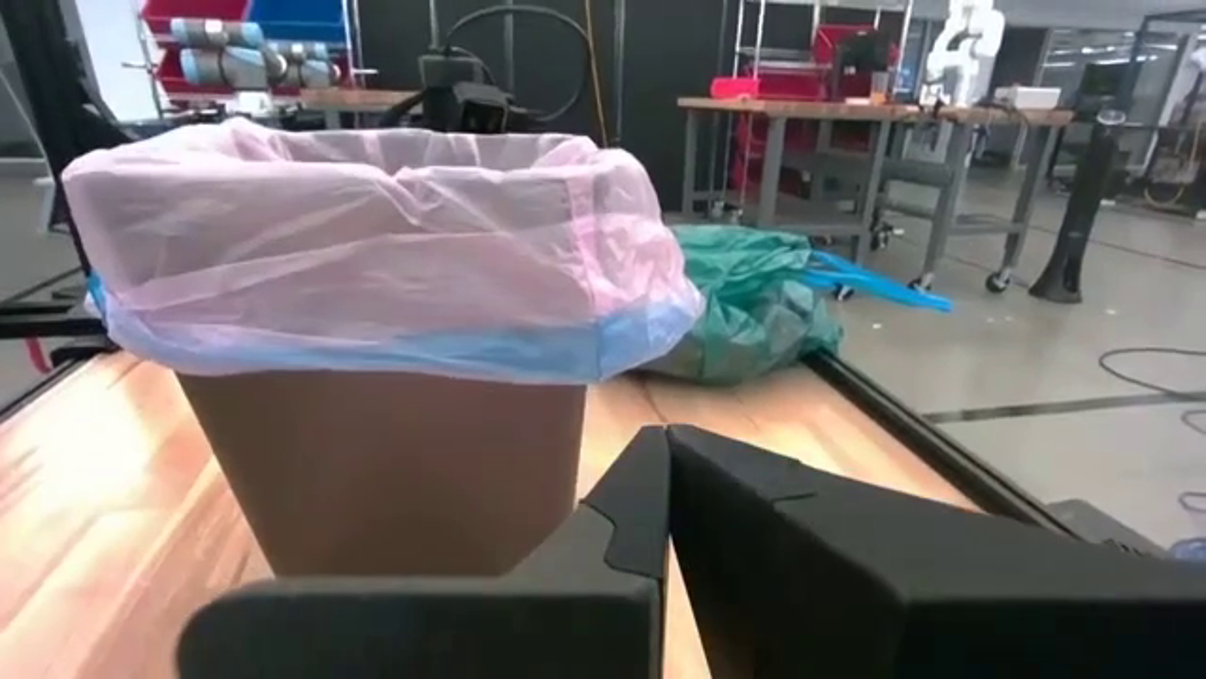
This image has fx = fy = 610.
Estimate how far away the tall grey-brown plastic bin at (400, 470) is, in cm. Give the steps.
True size ≈ 14.8 cm
Edges: (225, 473), (575, 473)
Apparent size = 575 − 225 = 350 px
Depth = focal length × true size ÷ apparent size = 610 × 14.8 ÷ 350 = 25.8 cm
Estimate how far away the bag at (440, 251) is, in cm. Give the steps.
True size ≈ 21.2 cm
Edges: (84, 243), (681, 258)
Apparent size = √((681 − 84)² + (258 − 243)²) = 597 px
Depth = focal length × true size ÷ apparent size = 610 × 21.2 ÷ 597 = 21.7 cm
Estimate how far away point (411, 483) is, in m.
0.255
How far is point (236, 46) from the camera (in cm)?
223.3
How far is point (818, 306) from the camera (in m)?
0.623
